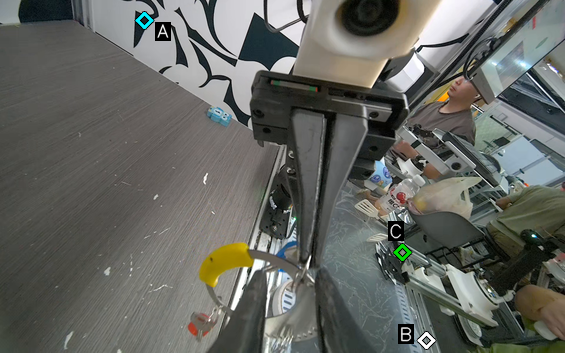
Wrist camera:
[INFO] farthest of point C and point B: Point C
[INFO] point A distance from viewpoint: 0.620 m
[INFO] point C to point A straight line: 1.110 m
